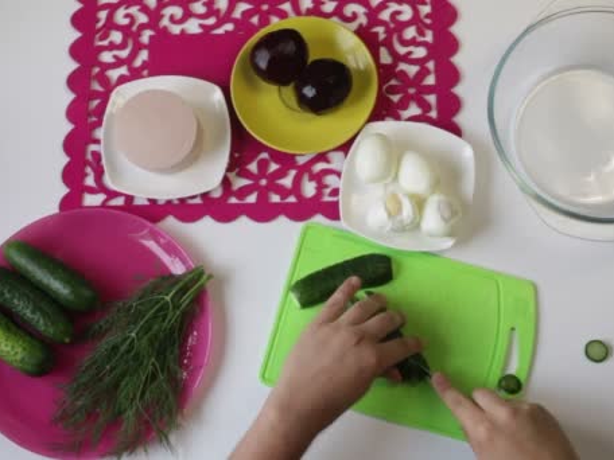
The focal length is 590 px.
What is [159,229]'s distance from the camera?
922mm

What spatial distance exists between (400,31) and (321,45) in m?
0.13

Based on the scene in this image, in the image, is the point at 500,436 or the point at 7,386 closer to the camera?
the point at 500,436

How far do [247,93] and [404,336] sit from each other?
17.9 inches

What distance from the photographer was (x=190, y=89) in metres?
0.96

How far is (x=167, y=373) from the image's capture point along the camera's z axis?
87cm

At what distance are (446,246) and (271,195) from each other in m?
0.28

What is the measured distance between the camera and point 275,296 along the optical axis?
35.9 inches

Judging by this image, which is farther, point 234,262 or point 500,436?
point 234,262

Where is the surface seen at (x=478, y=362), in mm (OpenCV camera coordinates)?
(253, 195, 867)

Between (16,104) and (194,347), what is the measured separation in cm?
51

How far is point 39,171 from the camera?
98cm

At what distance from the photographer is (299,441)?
0.77m

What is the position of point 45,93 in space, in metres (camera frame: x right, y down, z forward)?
(-0.44, -0.23, 1.01)

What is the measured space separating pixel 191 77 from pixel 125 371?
1.54 feet

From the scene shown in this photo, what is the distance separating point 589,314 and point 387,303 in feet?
0.99

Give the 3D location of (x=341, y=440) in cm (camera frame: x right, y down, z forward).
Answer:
(5, 31, 86)

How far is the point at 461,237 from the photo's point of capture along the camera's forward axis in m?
0.90

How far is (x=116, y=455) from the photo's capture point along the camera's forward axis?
2.83 ft

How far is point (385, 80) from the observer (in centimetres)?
96

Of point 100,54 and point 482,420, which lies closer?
point 482,420
